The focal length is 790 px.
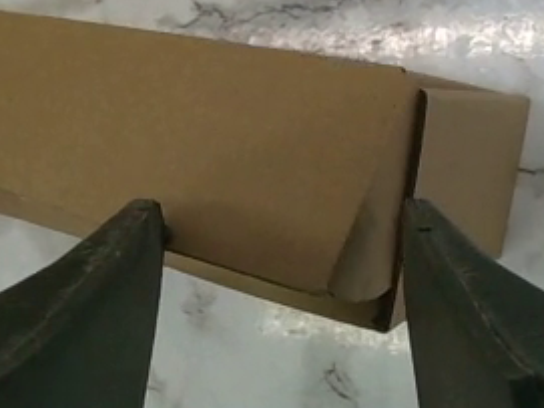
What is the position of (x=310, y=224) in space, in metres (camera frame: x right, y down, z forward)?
(0.007, 0.003, 0.145)

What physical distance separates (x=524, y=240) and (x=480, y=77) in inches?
2.03

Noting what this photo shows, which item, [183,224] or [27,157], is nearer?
[183,224]

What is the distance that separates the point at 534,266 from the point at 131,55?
134 millimetres

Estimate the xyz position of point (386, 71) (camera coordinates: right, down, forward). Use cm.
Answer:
(2.4, -2.8, 16.4)

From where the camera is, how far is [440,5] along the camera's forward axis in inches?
9.56

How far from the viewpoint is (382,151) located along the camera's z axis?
0.151 m

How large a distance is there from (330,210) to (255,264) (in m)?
0.017

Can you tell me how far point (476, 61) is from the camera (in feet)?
0.784

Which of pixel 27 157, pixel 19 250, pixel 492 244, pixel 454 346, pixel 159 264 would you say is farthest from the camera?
pixel 19 250

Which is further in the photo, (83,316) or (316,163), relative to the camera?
(316,163)

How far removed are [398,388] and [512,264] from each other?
0.191ft

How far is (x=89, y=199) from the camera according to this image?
167 millimetres

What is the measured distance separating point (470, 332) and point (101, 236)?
0.208 ft

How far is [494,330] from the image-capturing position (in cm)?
8.6

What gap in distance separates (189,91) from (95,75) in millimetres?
30

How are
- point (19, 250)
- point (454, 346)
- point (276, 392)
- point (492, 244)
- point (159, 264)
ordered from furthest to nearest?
point (19, 250) > point (276, 392) > point (492, 244) > point (159, 264) > point (454, 346)

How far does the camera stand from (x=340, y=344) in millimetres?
275

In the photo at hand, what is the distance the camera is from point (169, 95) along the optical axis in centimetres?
18.0

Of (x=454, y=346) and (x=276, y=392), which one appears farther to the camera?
(x=276, y=392)

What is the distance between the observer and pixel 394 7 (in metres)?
0.250

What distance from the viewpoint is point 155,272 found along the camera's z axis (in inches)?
5.53

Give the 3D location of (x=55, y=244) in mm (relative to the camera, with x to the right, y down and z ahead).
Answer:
(-90, 16, 339)
